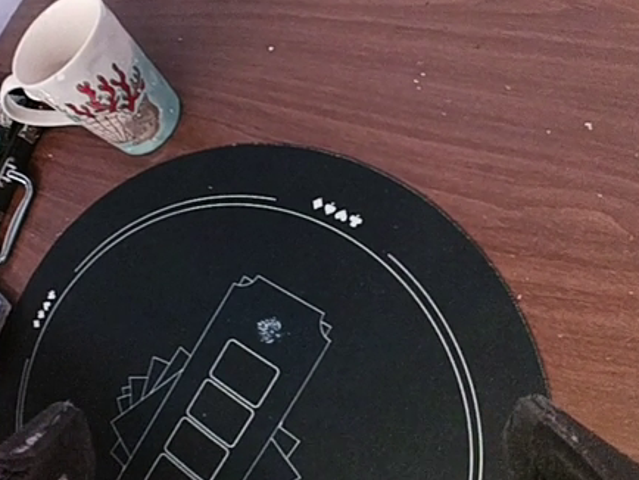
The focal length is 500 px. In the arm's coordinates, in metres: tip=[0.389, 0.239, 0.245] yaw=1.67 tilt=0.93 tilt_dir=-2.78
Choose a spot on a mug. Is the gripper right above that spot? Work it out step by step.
Mug: at (80, 64)
Going straight down, the gripper lands at: (420, 412)
Offset right in the image ≈ -0.195 m
Offset up in the image ≈ 0.230 m
Image right, in the arm's axes = (cos(yaw), sin(yaw)) = (cos(1.67), sin(1.67)) = (-0.099, 0.995)
Image up, in the arm's axes = (-sin(yaw), cos(yaw)) = (-0.995, -0.099)
Move = offset right × image right + offset up × image up = -0.195 × (-0.099, 0.995) + 0.230 × (-0.995, -0.099) = (-0.210, -0.217) m
Target = tip + move = (0.389, 0.239) + (-0.210, -0.217) = (0.179, 0.022) m
Length of the move = √((-0.210)² + (-0.217)²) = 0.302 m
Lined up (within 0.02 m)? 0.302 ≥ 0.02, so no
